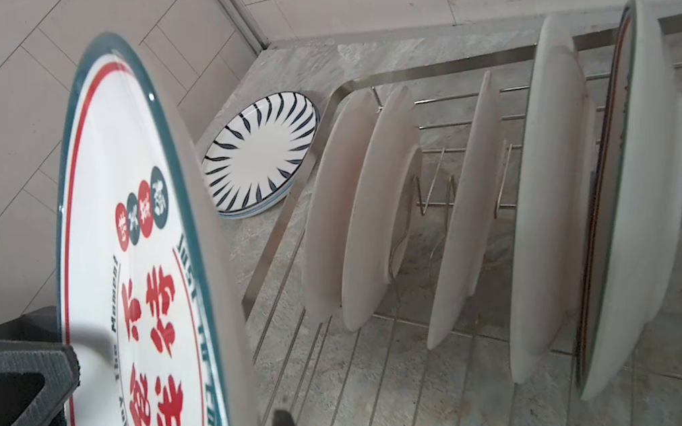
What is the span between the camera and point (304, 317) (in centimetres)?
47.6

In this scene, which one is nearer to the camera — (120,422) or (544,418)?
(120,422)

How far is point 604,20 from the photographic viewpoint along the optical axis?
0.522 m

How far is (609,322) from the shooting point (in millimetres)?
213

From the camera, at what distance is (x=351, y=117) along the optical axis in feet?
1.078

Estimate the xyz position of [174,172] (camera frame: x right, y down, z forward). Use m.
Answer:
(-0.029, -0.006, 0.075)

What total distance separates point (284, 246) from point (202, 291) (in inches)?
18.67

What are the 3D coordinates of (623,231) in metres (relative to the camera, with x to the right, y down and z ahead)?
(0.103, 0.006, 0.200)

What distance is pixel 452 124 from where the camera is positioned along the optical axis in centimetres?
52.3

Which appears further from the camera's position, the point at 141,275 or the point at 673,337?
the point at 673,337

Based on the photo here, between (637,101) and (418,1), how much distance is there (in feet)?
1.644

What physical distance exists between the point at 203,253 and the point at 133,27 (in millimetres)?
777

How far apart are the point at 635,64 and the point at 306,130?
17.22 inches

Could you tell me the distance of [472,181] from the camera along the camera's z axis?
0.264 metres

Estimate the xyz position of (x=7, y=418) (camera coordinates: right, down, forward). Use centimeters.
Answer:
(-14.8, 8.6, 18.0)

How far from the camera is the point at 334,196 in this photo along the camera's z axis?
0.318 meters

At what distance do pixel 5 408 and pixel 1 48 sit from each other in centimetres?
60.4

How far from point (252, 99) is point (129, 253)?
2.113 ft

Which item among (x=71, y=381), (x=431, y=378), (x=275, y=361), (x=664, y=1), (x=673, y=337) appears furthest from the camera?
(x=664, y=1)

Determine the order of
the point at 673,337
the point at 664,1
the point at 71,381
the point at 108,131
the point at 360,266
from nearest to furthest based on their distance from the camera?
the point at 108,131
the point at 71,381
the point at 360,266
the point at 673,337
the point at 664,1

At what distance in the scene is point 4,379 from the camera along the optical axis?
0.180m

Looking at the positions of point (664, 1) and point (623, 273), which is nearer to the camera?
point (623, 273)

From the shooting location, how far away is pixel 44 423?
170 millimetres
